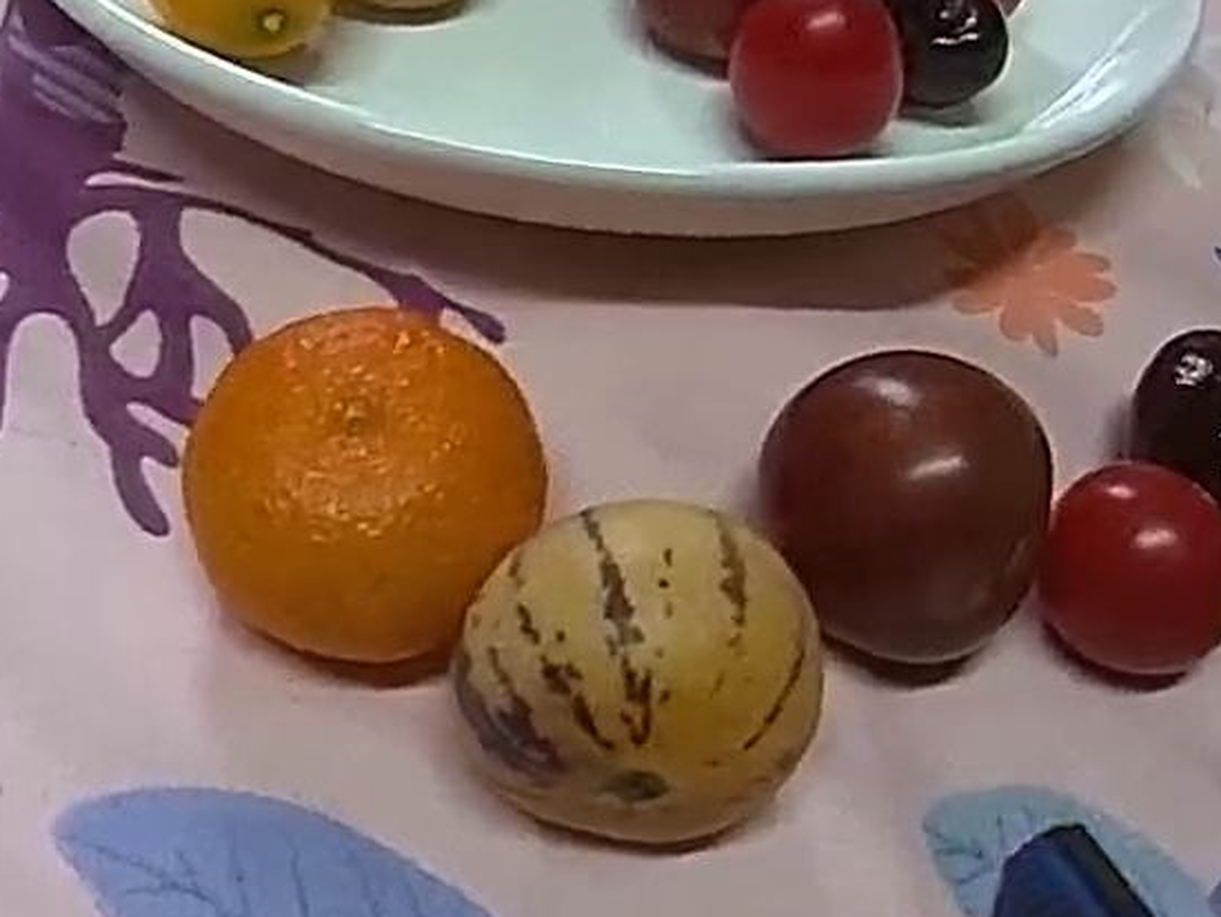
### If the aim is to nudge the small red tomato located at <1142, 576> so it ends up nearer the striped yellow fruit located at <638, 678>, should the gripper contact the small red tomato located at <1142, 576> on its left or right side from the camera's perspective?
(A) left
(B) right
B

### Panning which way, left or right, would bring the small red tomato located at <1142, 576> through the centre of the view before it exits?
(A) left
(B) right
B

